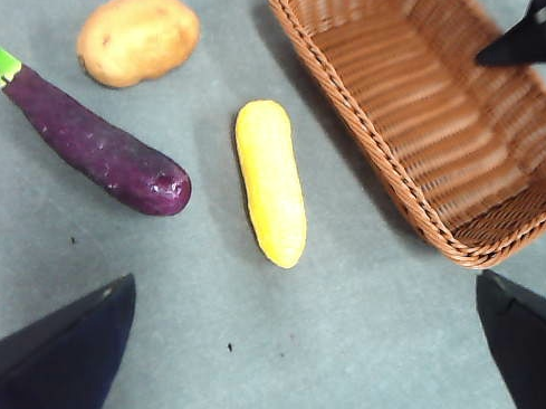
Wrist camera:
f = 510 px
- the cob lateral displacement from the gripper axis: left: 2.5 cm
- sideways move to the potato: left: 12.3 cm
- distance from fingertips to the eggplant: 25.3 cm
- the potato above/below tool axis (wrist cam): up: 4.2 cm
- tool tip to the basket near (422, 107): 38.5 cm
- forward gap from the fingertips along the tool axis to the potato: 26.7 cm
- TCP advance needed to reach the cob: 22.4 cm
